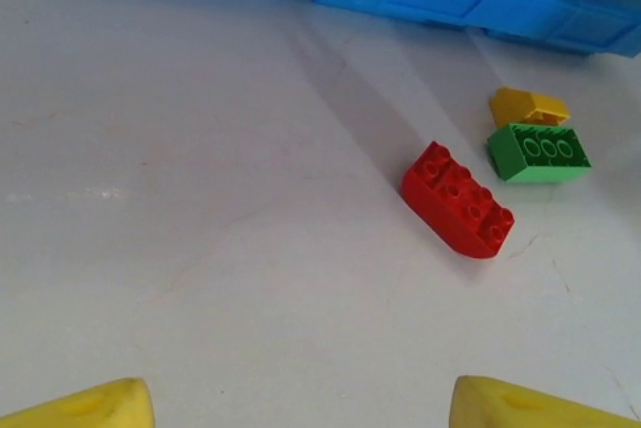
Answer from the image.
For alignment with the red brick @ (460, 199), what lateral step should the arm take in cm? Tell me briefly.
Maybe 8.4 centimetres right.
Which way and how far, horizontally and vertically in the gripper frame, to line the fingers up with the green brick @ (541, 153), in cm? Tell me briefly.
It's 15.1 centimetres right and 3.4 centimetres down.
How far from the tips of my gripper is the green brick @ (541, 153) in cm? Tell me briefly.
About 28.3 centimetres straight-line.
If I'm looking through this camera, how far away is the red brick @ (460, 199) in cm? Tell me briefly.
It's roughly 27.0 centimetres from the lens.
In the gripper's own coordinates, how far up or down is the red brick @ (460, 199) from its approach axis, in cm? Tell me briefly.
It's 3.9 centimetres down in the gripper's frame.
